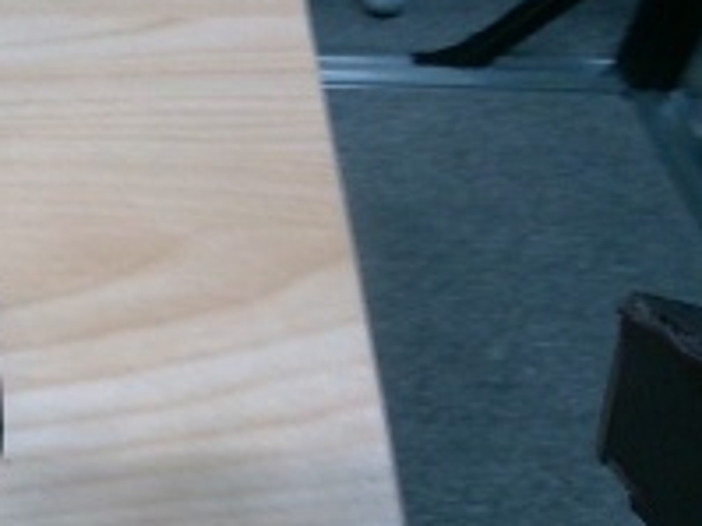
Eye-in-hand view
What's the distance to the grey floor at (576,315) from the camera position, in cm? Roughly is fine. 101
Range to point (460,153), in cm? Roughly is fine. 120
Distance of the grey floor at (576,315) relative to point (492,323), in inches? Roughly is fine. 4
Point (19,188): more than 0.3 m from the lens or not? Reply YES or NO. NO
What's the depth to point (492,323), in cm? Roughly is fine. 98
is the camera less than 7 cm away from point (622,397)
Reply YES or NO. NO
